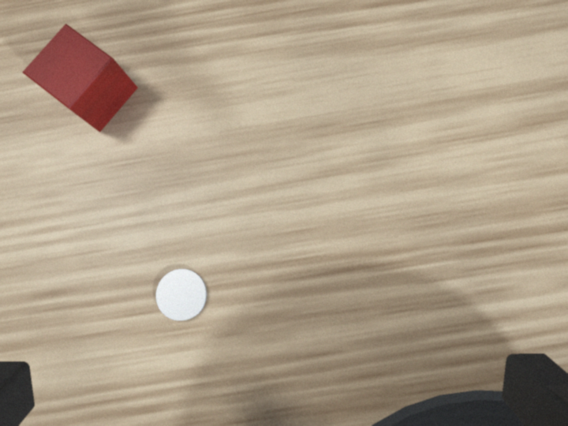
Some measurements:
Tell me the distance from the camera to pixel (127, 241).
Options: 193 mm | 378 mm | 99 mm
=> 193 mm
Measure how far the block at (81, 77) and the coin at (181, 294) are from each other.
Options: 524 mm | 300 mm | 98 mm | 172 mm
=> 98 mm
Between pixel (127, 241) and pixel (507, 320), what's the distance?
Options: 1179 mm | 610 mm | 163 mm | 316 mm
=> 163 mm
What's the depth of the block at (81, 77) in this frame?
Options: 179 mm | 330 mm
=> 179 mm
